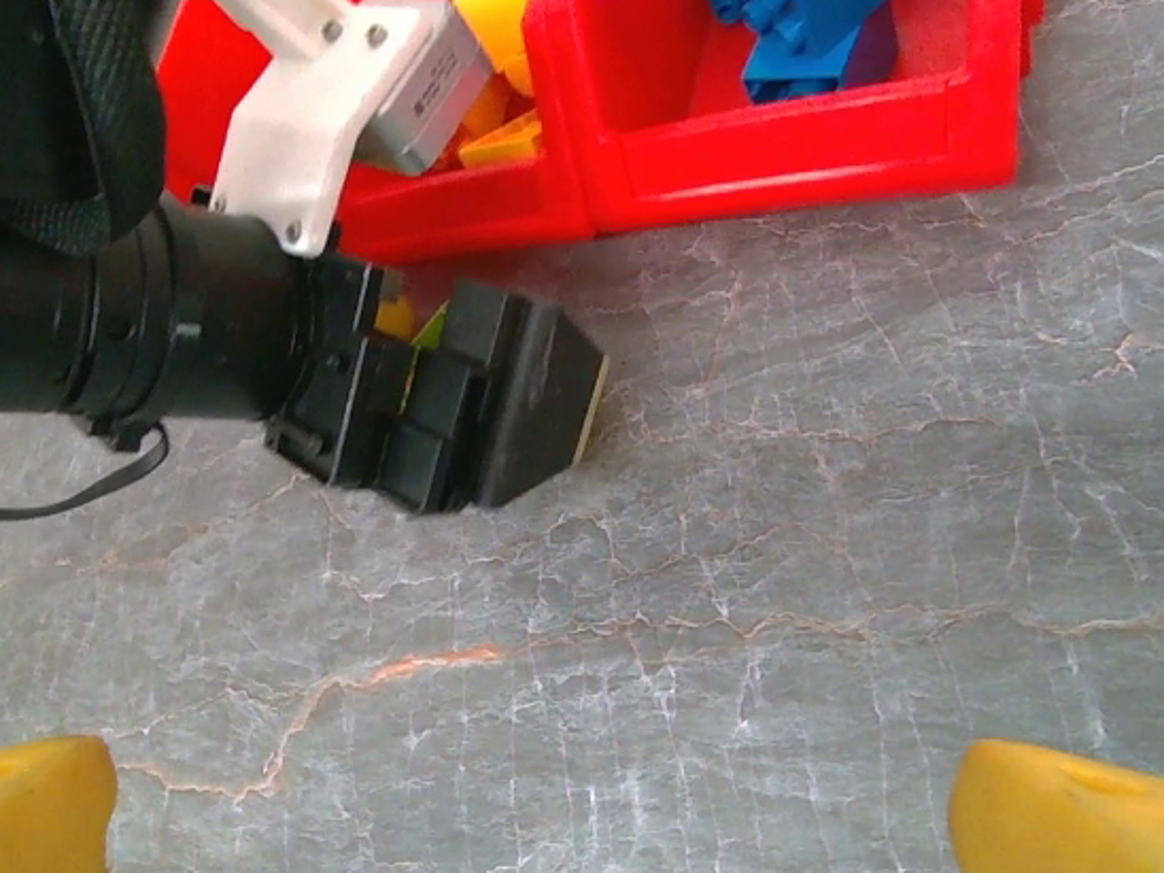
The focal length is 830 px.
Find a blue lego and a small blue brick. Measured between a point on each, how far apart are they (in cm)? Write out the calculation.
Blue lego: at (776, 75), depth ~ 24.6 cm
Small blue brick: at (801, 5), depth ~ 23.0 cm
Offset across the image ~ 1.2 cm
Depth offset = 24.6 - 23.0 = 1.6 cm
Distance = sqrt(offset across the image**2 + depth offset**2) = sqrt(1.2**2 + 1.6**2) = 2.0 cm
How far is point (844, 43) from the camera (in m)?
0.240
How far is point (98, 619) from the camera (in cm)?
39.0
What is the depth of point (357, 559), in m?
0.315
